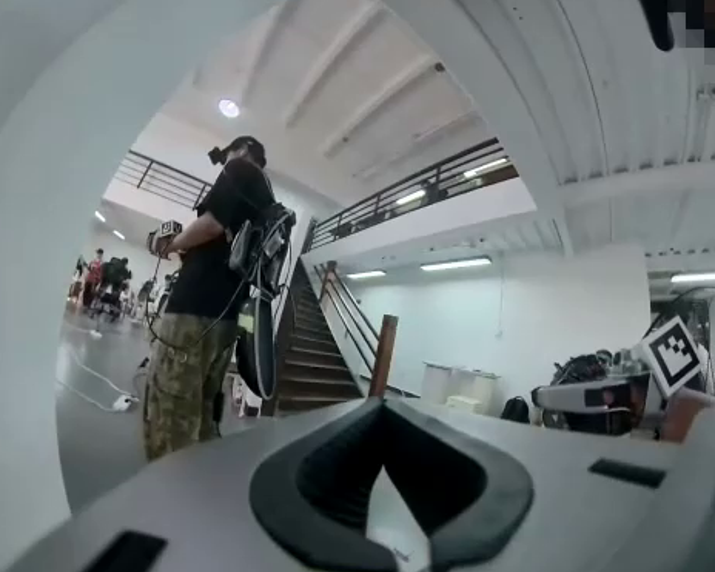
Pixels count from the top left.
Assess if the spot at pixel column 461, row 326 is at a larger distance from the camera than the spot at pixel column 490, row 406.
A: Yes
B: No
A
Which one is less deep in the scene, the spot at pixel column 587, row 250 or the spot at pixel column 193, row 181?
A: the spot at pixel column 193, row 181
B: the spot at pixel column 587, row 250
B
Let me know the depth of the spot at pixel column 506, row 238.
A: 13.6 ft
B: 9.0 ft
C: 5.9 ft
B
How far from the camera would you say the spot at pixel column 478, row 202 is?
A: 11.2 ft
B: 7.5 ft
B
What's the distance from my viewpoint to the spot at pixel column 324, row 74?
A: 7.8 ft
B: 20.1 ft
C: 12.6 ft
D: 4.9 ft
C
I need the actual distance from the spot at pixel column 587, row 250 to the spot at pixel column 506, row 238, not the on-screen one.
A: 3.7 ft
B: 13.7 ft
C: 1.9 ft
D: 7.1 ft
A
